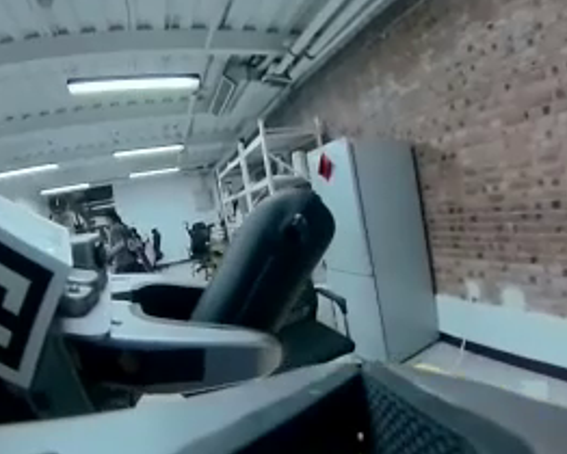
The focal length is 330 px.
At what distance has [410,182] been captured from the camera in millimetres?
2043

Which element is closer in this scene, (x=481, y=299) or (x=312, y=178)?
(x=481, y=299)

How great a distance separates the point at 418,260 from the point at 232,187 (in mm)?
3321

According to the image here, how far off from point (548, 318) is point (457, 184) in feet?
3.125

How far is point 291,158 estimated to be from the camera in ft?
11.838

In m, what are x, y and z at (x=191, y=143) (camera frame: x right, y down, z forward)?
(-1.381, -1.202, 4.827)

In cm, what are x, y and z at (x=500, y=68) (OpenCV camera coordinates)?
(110.4, -83.6, 133.8)

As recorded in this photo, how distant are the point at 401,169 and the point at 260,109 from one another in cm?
288.0

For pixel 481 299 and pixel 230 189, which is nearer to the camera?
pixel 481 299

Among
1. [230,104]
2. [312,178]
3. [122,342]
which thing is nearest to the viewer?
[122,342]

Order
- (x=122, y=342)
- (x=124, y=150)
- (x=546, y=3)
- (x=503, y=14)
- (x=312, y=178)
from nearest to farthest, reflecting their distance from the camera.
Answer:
(x=122, y=342)
(x=546, y=3)
(x=503, y=14)
(x=312, y=178)
(x=124, y=150)

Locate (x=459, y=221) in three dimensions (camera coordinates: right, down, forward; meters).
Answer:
(1.086, -0.020, 1.839)

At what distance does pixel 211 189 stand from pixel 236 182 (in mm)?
825

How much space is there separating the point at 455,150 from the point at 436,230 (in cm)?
57.7

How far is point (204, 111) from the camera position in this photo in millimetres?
4389

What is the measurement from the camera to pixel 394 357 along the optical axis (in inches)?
77.20

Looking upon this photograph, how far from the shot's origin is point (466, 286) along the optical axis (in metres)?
1.887

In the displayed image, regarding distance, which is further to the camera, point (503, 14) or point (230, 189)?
point (230, 189)

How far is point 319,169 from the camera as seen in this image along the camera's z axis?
214.6 centimetres

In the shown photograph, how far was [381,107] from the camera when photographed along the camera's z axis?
2313 mm

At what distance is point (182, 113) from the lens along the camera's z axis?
4.338m

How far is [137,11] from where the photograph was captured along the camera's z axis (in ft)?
7.551

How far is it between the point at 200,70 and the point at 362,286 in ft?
9.952
